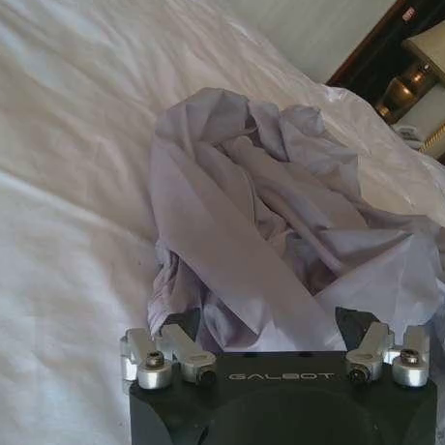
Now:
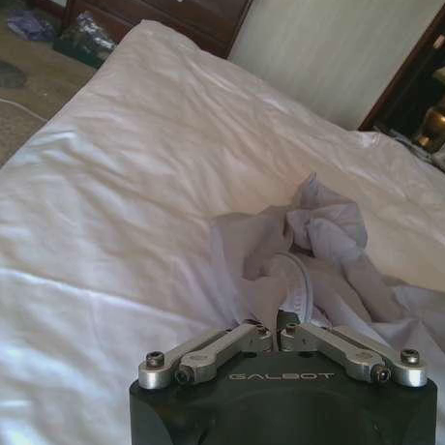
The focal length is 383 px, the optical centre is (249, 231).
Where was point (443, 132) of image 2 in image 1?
[403, 104]
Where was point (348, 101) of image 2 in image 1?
[312, 62]
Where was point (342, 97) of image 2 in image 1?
[306, 57]
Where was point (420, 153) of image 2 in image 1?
[383, 120]
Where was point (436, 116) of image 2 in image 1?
[399, 86]
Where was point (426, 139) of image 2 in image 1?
[385, 110]
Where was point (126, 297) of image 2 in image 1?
[3, 169]
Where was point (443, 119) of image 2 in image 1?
[405, 90]
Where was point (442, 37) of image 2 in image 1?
[412, 9]
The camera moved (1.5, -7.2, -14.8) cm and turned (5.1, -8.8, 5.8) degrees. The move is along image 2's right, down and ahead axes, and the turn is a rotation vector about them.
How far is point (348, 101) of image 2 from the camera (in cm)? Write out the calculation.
Same point in image 1: (312, 62)
Lens distortion: small
With the camera's turn undone = (312, 62) rotated by (-5.1, 8.8, -5.8) degrees = (355, 88)
Parallax in y = 88 - 101 = -13 px
Pixels from centre = 88 - 231 = -143 px
Depth = (focal length × move down - pixels from centre × move ahead) / parallax = (383 × (-7.2) - (-143) × (-14.8)) / (-13) = (-2757.6 - 2116.4) / (-13) = -4874 / (-13) = 374.9 cm
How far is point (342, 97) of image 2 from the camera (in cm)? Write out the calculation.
Same point in image 1: (306, 57)
Lens distortion: small
With the camera's turn undone = (306, 57) rotated by (-5.1, 8.8, -5.8) degrees = (348, 84)
Parallax in y = 84 - 97 = -13 px
Pixels from centre = 84 - 231 = -147 px
Depth = (focal length × move down - pixels from centre × move ahead) / parallax = (383 × (-7.2) - (-147) × (-14.8)) / (-13) = (-2757.6 - 2175.6) / (-13) = -4933.2 / (-13) = 379.5 cm
